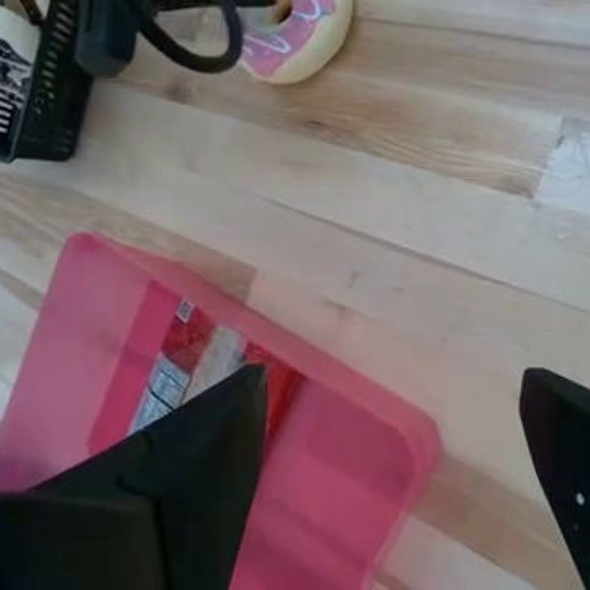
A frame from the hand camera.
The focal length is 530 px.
<question>In the camera on the hand, the doughnut near <297, 38> is how much up or down from the gripper center line? I need it in inches. Digits only. Positive means up.</question>
<answer>3.5</answer>
<question>Left of the end effector or right of it, where's the pink bin near <307, 487>?</question>
<answer>left</answer>
<question>How big a vertical shift, in the gripper's own frame, aims the gripper at the pink bin near <307, 487>? I need it in inches. Digits only. Count up as positive.</question>
<answer>-6.3</answer>
<question>The doughnut near <297, 38>, relative to the gripper: left side or right side?</question>
<answer>left</answer>
<question>Along the gripper's forward direction, how far do the fingertips have left to the doughnut near <297, 38>? I need it in inches. Digits only.</question>
<answer>9.8</answer>
<question>How much does the wrist need to advance for the fingertips to be even with the pink bin near <307, 487>? I need it in inches. Digits only.</question>
<answer>6.3</answer>
